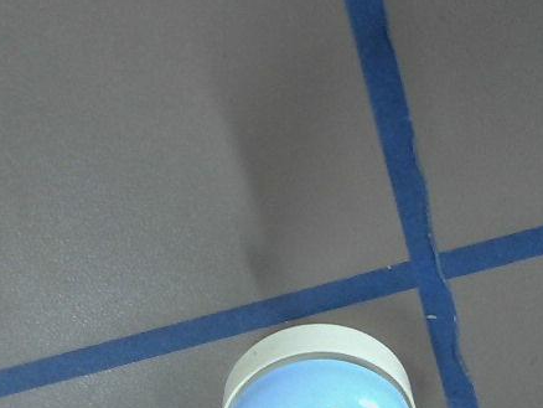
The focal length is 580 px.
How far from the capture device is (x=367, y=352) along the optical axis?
0.602 ft

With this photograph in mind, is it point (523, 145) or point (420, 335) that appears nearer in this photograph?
point (523, 145)

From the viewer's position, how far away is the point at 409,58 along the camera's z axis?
0.160m

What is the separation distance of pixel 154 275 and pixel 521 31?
132 millimetres

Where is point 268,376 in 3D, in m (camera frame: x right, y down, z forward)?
(-0.001, 0.052, 0.176)

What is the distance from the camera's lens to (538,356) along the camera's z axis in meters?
0.196

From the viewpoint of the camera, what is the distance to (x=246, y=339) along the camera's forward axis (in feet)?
0.639

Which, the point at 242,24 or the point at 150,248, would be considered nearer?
the point at 242,24

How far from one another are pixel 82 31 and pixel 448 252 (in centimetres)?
12.7

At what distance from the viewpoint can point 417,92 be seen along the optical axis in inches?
6.45

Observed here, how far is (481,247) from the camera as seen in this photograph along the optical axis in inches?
7.13

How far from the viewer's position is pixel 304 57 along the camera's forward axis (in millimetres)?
161

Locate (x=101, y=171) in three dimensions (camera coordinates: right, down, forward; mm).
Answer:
(-51, -10, 175)

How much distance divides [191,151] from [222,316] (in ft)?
0.185

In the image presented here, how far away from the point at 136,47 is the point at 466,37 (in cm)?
9.2

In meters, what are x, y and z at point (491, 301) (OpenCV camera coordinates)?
(0.072, 0.032, 0.188)

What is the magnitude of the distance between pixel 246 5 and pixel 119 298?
0.330ft

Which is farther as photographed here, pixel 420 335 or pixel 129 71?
pixel 420 335

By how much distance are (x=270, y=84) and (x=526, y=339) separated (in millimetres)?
121

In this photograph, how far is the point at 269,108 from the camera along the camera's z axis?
16.7cm

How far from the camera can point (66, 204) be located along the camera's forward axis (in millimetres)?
179
